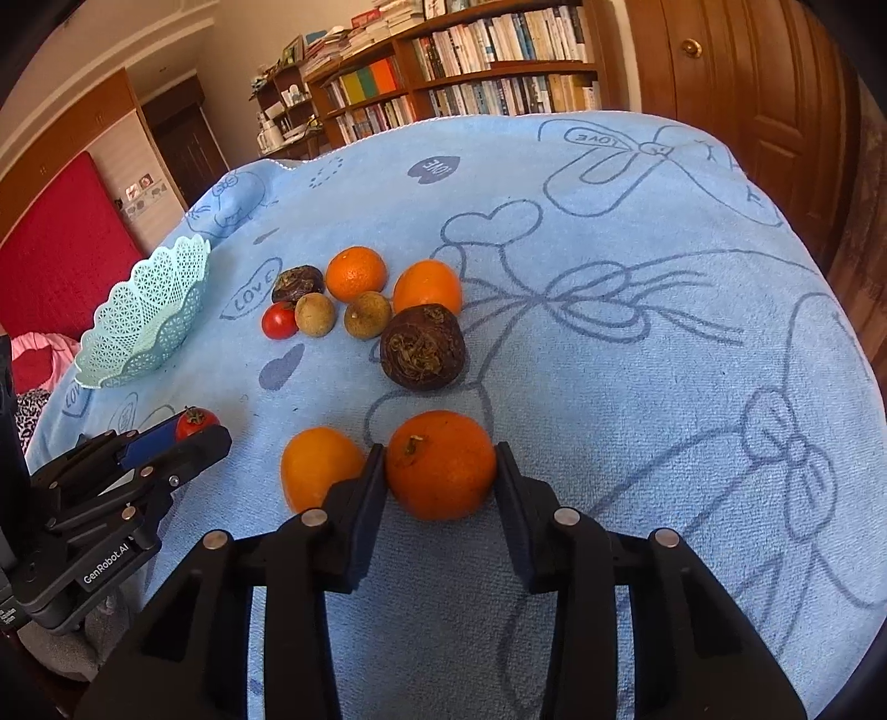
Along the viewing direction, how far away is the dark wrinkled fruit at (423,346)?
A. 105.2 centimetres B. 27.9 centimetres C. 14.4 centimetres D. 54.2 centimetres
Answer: C
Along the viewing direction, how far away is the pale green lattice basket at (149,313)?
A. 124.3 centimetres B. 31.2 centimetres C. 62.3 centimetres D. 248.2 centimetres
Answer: B
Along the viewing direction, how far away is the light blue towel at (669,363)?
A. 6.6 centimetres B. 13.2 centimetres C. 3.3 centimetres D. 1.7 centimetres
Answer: B
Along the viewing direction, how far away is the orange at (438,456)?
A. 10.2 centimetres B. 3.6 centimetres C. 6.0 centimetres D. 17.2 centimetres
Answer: A
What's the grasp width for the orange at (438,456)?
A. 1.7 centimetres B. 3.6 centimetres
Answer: B
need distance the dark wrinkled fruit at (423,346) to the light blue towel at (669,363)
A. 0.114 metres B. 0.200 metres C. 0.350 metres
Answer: A
